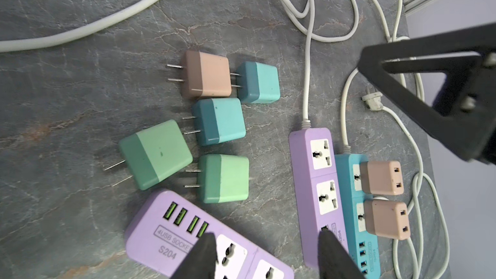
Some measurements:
Does moving the teal plug seen at (x=258, y=79) rightward, as the camera sees it, eat into the gap between it and the teal plastic power strip seen at (x=363, y=247)?
Answer: yes
If the image were spun a whole turn in its own plane, would the teal plug seen at (x=258, y=79) lie to the right or left of the teal plastic power strip seen at (x=363, y=247)?
Answer: left
